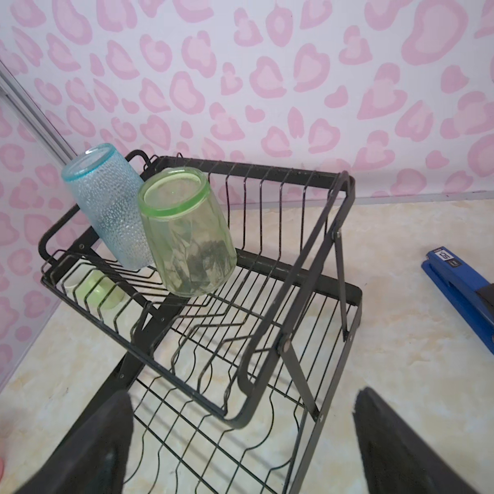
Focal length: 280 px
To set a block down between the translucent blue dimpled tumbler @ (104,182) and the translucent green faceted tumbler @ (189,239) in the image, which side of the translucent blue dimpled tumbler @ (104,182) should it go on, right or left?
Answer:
Right
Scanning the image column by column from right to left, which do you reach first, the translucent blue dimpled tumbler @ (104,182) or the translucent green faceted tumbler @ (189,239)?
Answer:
The translucent green faceted tumbler
